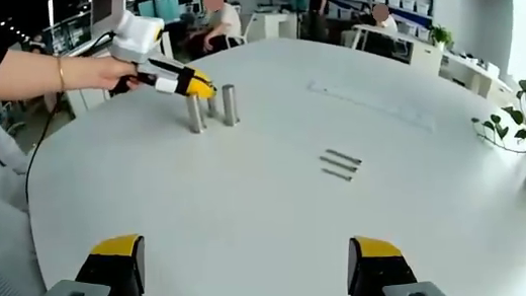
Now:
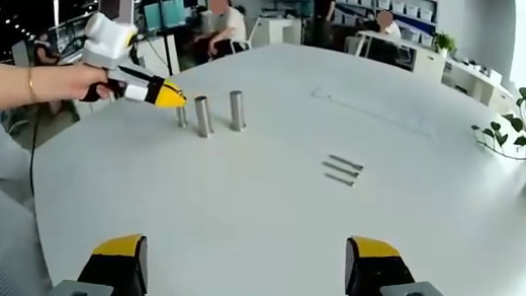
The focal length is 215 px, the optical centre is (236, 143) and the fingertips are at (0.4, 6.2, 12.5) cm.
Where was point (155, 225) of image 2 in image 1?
[150, 223]
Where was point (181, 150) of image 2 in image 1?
[177, 146]
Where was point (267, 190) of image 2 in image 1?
[262, 186]
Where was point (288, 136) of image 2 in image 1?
[284, 130]
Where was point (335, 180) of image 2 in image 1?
[333, 176]
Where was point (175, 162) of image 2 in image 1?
[169, 159]
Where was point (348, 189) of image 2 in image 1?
[346, 184]
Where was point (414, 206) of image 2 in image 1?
[414, 201]
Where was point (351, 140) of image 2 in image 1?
[349, 134]
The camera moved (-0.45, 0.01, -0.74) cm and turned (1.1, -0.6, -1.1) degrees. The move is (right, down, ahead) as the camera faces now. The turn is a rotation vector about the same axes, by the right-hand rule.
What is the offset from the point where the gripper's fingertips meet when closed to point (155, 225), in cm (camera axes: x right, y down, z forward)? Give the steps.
Match in image 1: (150, 223)
Lens distortion: too large to triangulate
Estimated depth ≈ 21.1 cm
Right of the camera ≈ -8.9 cm
Down from the camera ≈ 9.0 cm
From the fingertips = (right, down, depth) - fingertips = (-8.9, 9.0, 21.1) - (0.4, 6.2, 12.5) = (-9.3, 2.8, 8.6) cm
Between the fingers? no
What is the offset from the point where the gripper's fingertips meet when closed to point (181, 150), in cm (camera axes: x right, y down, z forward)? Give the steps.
Match in image 1: (177, 146)
Lens distortion: small
Without the rotation = (177, 146) rotated by (-1.1, 0.6, 1.1) degrees = (179, 149)
Parallax in x = 179 - 181 = -2 px, too small to triangulate
Estimated depth ≈ 32.3 cm
Right of the camera = (x - centre x) × depth / focal length = (181 - 236) × 32.3 / 215 = -8.3 cm
Down from the camera = (y - centre y) × depth / focal length = (150 - 143) × 32.3 / 215 = 1.1 cm
From the fingertips = (right, down, depth) - fingertips = (-8.3, 1.1, 32.3) - (0.4, 6.2, 12.5) = (-8.7, -5.1, 19.8) cm
Between the fingers? no
